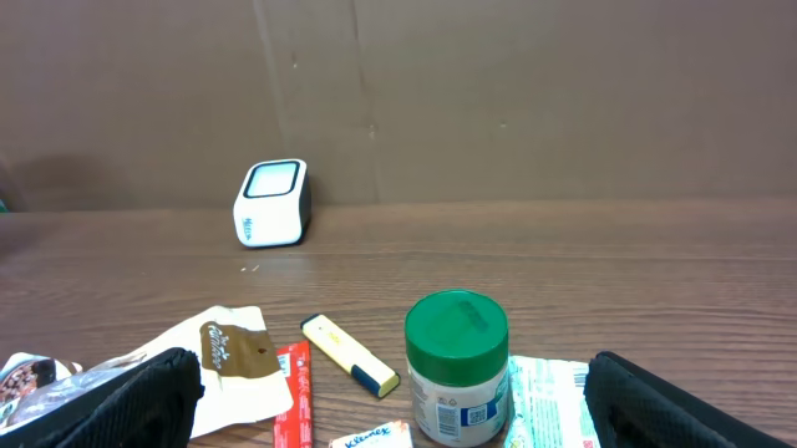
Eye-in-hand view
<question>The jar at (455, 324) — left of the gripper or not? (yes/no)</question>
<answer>no</answer>
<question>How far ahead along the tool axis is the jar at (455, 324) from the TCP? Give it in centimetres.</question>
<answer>The jar at (455, 324): 13.1 centimetres.</answer>
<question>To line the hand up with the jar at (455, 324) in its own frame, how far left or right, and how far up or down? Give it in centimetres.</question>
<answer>It's 3.7 centimetres to the right and 9.1 centimetres down.</answer>
